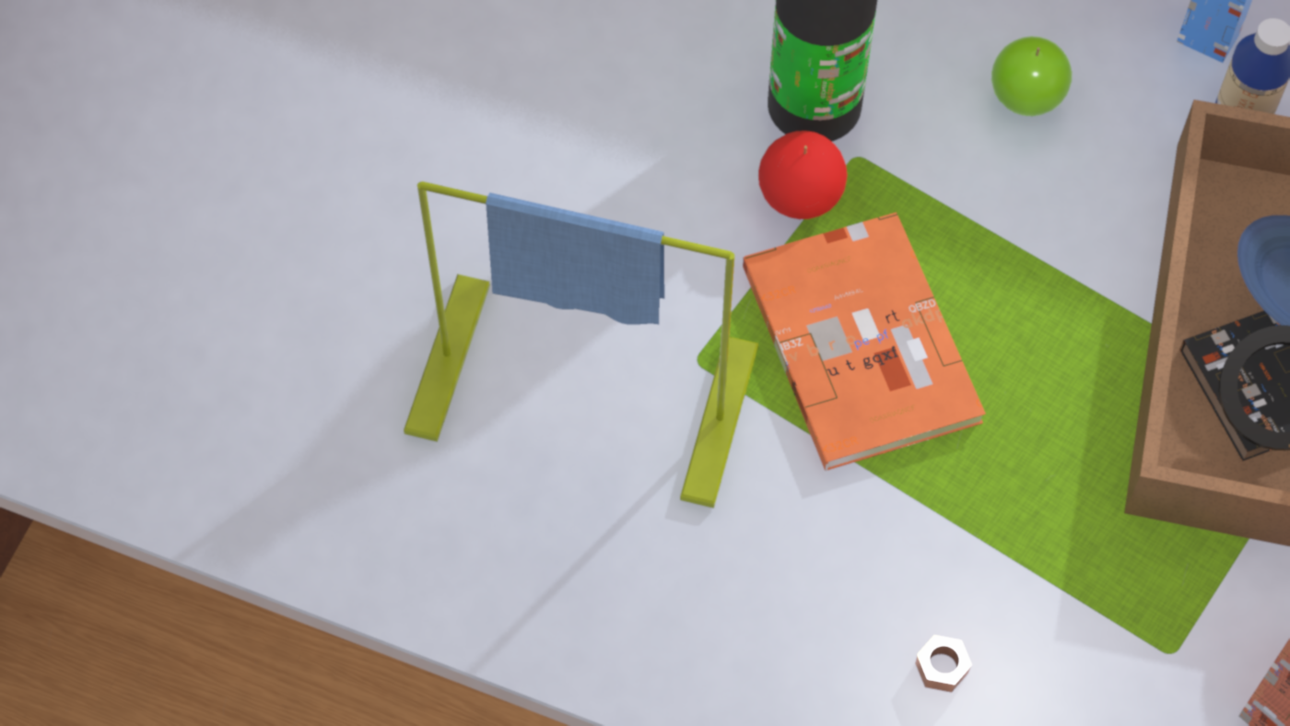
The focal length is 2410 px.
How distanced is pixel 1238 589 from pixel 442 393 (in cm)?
69.4

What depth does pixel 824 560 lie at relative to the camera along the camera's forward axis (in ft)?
6.650

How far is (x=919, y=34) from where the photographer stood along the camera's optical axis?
2.277m

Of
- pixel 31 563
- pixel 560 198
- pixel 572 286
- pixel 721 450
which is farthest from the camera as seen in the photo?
pixel 31 563

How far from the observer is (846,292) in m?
2.125

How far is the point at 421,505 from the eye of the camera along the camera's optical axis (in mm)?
2050

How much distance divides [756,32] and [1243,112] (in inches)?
17.94

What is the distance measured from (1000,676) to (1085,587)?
0.362 ft

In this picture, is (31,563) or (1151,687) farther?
(31,563)

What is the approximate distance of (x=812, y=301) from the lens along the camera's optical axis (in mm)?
2121

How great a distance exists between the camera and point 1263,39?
212.1 cm

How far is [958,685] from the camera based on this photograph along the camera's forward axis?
197.6 centimetres

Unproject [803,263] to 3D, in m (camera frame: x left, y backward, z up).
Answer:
(-0.140, -2.139, 0.088)

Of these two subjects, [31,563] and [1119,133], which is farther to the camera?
[31,563]

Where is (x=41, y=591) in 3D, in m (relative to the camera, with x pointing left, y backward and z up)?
(0.703, -2.804, -0.266)

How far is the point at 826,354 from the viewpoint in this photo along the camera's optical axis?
2.097 meters

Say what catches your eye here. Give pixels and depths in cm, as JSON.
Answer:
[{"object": "book", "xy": [862, 341], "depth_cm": 210.3}, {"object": "bottle", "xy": [1259, 69], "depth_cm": 214.1}]

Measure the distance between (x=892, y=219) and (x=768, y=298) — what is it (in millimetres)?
138
